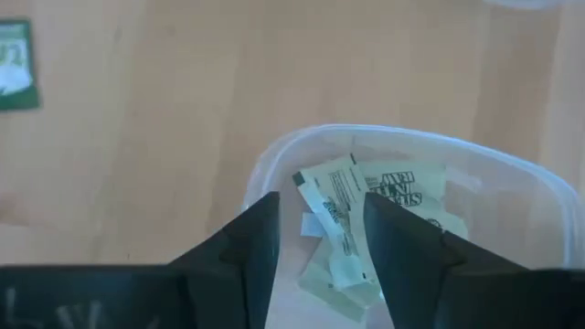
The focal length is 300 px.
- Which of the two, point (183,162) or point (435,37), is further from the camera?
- point (435,37)
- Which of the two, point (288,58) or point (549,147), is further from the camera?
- point (549,147)
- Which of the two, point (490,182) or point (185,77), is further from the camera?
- point (490,182)
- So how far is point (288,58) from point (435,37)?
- about 8.9 centimetres
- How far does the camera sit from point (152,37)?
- about 14.5 centimetres
